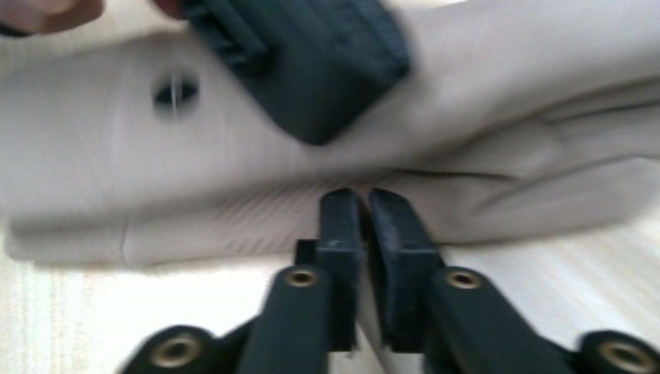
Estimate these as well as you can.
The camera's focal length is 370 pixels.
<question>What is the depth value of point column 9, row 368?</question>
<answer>Around 4.4 inches</answer>
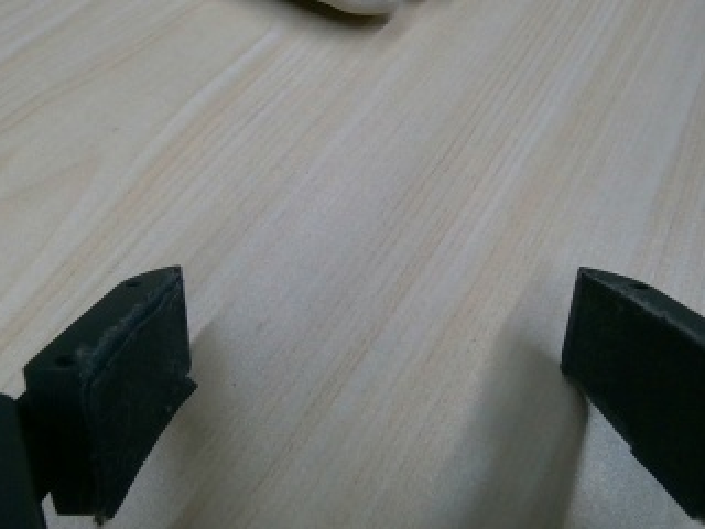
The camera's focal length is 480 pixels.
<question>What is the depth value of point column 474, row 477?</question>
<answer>Around 3.8 inches</answer>
